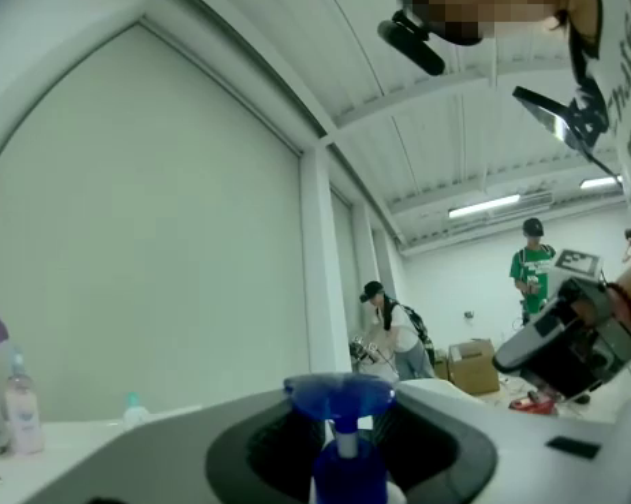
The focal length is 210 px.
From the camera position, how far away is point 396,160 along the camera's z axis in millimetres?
2236

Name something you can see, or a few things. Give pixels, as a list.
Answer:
- bottle [354, 486]

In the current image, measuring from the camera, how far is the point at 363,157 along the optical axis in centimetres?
221.1

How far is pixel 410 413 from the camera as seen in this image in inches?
2.22

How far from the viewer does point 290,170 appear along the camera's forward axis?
5.134ft

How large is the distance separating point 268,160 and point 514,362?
152.3 centimetres

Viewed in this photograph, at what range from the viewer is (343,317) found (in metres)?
1.27

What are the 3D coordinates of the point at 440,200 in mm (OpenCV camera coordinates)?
(1757, -804, 2601)

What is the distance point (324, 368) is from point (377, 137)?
216.2 cm

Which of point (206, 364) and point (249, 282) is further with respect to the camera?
point (249, 282)

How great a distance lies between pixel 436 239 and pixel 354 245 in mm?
2231

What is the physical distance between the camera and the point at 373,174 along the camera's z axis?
2.44 metres

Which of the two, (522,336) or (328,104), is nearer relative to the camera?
(522,336)

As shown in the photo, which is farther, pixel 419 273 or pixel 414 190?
pixel 419 273

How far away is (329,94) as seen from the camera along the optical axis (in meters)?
1.58

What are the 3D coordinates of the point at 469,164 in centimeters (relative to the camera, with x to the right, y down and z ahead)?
(192.5, -122.0, 215.4)

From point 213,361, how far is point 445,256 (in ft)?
13.55

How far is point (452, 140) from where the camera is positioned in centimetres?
189.6
